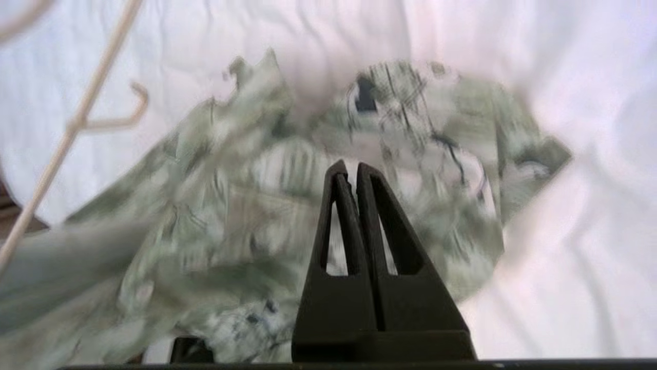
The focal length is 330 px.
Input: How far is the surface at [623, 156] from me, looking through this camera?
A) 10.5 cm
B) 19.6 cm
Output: B)
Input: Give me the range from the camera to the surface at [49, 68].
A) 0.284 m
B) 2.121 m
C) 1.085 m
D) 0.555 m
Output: D)
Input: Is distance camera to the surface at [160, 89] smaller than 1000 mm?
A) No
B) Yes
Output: B)
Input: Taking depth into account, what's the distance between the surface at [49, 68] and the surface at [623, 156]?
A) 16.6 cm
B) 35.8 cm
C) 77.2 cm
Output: C)
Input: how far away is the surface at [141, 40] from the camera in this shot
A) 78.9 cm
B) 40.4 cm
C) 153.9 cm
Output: B)
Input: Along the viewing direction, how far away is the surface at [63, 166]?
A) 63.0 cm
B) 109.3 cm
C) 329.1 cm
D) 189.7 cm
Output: A)
